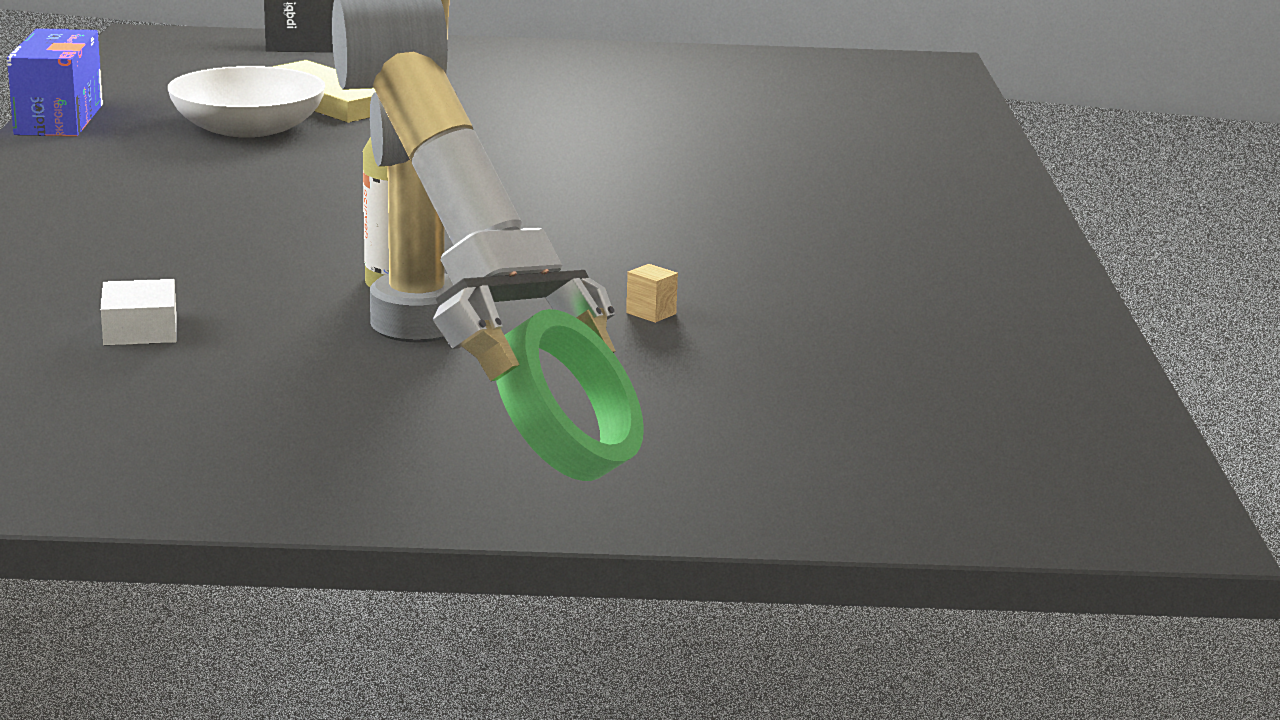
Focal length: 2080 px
- I want to know how far the block at (651,292) is from the bowl at (246,93).
A. 0.4 meters
B. 0.2 meters
C. 0.1 meters
D. 0.7 meters
- D. 0.7 meters
- How far is the block at (651,292) from where the picture was taken?
A. 0.3 meters
B. 1.6 meters
C. 0.6 meters
D. 1.0 meters
- B. 1.6 meters
- the surface at (399,281) vs the bowl at (246,93), which is further away
A. the surface at (399,281)
B. the bowl at (246,93)
- B. the bowl at (246,93)
- What distance is the surface at (203,506) from the camera at?
A. 0.6 meters
B. 0.9 meters
C. 1.3 meters
- C. 1.3 meters
- Can you estimate how far the surface at (203,506) is from the box at (55,82)?
A. 0.8 meters
B. 0.2 meters
C. 0.4 meters
- A. 0.8 meters
- How far is the surface at (262,663) to the surface at (399,281)?
A. 1.2 meters
B. 7.9 meters
C. 4.2 meters
D. 2.2 meters
- A. 1.2 meters
- Need depth of the box at (55,82) from the camera.
A. 2.0 meters
B. 4.0 meters
- A. 2.0 meters
